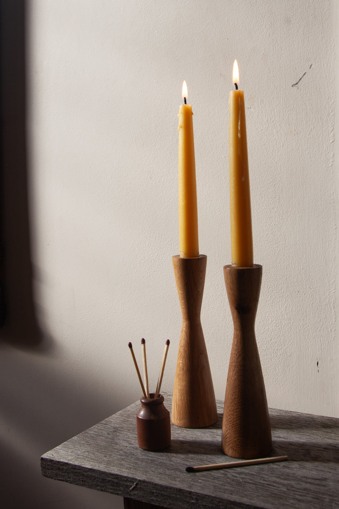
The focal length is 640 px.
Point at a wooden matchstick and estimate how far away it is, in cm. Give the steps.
Pixel: (236, 464)
Edge pixels: (186, 470), (287, 458)
Apparent span = √((287 - 186)² + (470 - 458)²) = 102 px
True span ≈ 10.2 cm
Distance from the camera = focal length · true span / apparent span = 640 · 10.2 / 102 = 64.0 cm
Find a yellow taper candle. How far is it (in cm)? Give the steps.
Pixel: (239, 181)
Edge pixels: (235, 60), (242, 266)
Apparent span = √((242 - 235)² + (266 - 60)²) = 206 px
True span ≈ 21.1 cm
Distance from the camera = focal length · true span / apparent span = 640 · 21.1 / 206 = 65.6 cm
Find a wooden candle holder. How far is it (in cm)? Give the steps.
Pixel: (244, 371)
Edge pixels: (243, 268), (246, 458)
Apparent span = √((246 - 243)² + (458 - 268)²) = 190 px
True span ≈ 19.5 cm
Distance from the camera = focal length · true span / apparent span = 640 · 19.5 / 190 = 65.7 cm
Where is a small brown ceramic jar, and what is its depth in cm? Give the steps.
Pixel: (153, 424)
Edge pixels: (152, 394), (154, 450)
Apparent span = √((154 - 152)² + (450 - 394)²) = 56 px
True span ≈ 5.9 cm
Distance from the camera = focal length · true span / apparent span = 640 · 5.9 / 56 = 67.4 cm
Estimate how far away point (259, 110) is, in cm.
82.2
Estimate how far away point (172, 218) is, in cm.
89.6
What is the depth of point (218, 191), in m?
0.86
